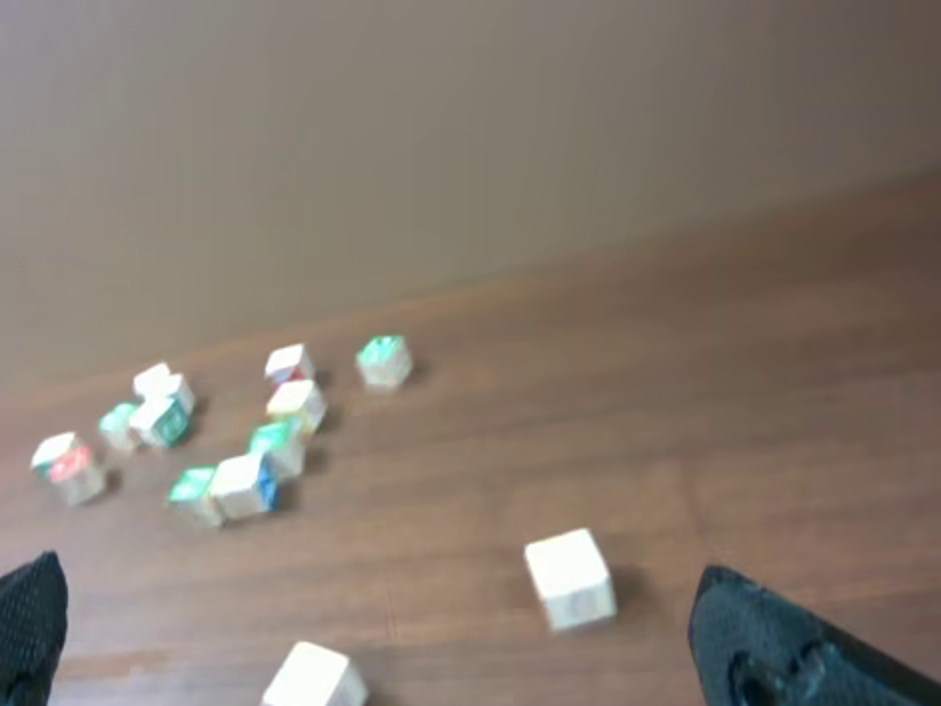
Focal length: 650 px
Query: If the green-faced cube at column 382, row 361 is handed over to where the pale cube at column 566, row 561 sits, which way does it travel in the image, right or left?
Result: Right
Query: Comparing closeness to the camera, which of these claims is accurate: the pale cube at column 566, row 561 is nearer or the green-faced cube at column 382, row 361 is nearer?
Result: The pale cube is nearer
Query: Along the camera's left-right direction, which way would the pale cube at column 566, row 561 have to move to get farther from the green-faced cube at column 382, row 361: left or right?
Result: Right
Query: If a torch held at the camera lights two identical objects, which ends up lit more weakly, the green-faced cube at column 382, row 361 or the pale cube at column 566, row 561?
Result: The green-faced cube
